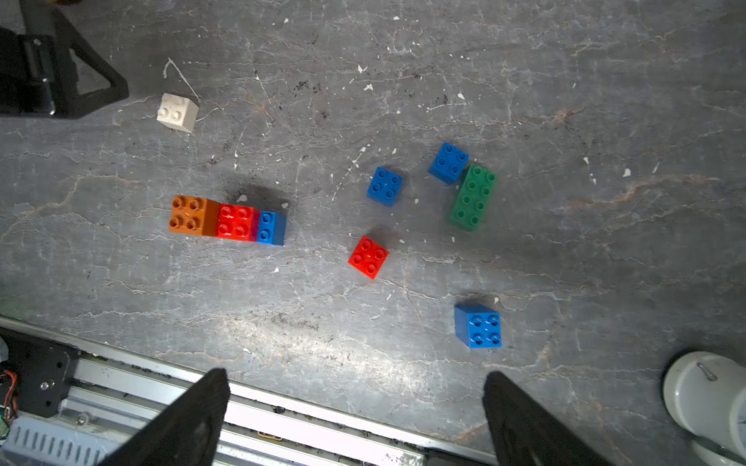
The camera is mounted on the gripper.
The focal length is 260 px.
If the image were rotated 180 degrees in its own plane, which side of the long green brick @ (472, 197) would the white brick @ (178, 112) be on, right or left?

Right.

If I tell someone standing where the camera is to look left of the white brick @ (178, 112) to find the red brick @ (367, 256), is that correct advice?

No.

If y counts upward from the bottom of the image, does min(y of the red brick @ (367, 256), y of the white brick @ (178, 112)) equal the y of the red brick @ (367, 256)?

Yes.

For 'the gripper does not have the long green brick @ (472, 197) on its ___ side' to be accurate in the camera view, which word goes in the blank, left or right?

Left.

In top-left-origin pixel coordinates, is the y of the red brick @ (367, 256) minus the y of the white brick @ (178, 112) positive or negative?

Positive.

